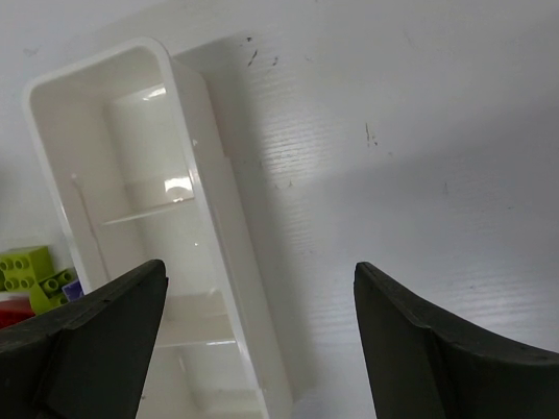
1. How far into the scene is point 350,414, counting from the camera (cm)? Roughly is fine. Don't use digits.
Twenty-nine centimetres.
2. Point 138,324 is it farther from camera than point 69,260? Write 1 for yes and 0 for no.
0
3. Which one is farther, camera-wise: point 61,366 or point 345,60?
Point 345,60.
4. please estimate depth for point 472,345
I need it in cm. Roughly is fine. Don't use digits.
Seven centimetres.
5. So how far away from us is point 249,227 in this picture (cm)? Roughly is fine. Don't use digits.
Twenty-eight centimetres.
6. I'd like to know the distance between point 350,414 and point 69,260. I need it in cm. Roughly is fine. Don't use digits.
Twenty-five centimetres.
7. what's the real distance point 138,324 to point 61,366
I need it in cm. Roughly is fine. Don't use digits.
Four centimetres.
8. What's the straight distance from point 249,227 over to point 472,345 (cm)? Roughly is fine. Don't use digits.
Twenty-one centimetres.
